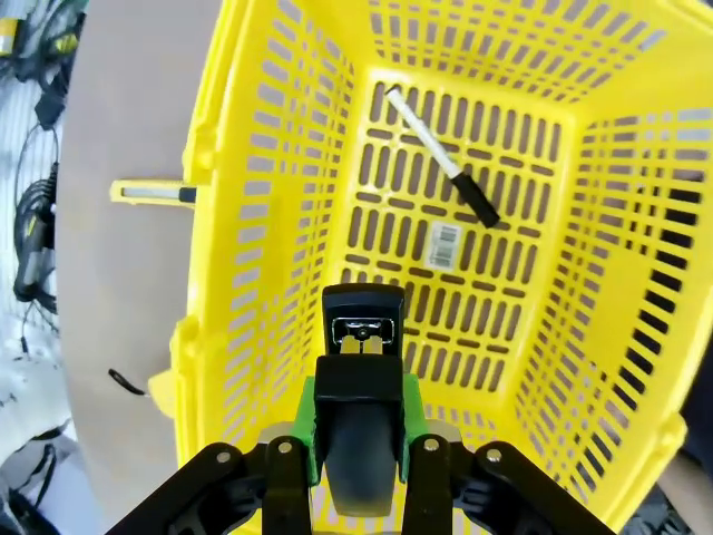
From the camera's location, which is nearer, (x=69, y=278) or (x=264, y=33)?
(x=264, y=33)

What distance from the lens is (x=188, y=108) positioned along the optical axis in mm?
339

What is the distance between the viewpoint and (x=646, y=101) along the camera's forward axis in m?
0.193

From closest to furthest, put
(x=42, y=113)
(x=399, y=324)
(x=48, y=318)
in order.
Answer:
(x=399, y=324), (x=42, y=113), (x=48, y=318)

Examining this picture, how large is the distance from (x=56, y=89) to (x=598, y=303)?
2.467 feet

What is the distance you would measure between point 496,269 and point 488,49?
0.180 m

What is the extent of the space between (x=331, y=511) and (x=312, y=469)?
16.3 centimetres

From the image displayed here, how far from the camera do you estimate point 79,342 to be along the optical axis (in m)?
0.424

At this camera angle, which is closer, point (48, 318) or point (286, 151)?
point (286, 151)

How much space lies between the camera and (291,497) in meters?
0.083

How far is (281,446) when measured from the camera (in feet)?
0.334

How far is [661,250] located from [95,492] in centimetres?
77.5

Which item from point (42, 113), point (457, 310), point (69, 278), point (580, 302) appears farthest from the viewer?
point (42, 113)

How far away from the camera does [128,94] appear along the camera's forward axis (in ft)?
1.124

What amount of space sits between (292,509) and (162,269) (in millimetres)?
358

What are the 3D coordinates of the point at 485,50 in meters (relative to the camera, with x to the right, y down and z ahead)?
(0.089, -0.159, 0.241)

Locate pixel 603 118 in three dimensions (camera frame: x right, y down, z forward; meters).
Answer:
(0.187, -0.122, 0.251)

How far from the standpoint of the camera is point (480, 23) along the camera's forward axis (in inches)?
7.89

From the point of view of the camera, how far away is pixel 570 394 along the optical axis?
0.252 metres

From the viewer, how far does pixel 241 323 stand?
8.38 inches

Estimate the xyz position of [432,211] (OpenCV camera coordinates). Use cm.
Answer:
(6.3, -5.6, 32.9)

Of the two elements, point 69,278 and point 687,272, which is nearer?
point 687,272

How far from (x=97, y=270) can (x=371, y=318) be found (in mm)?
390
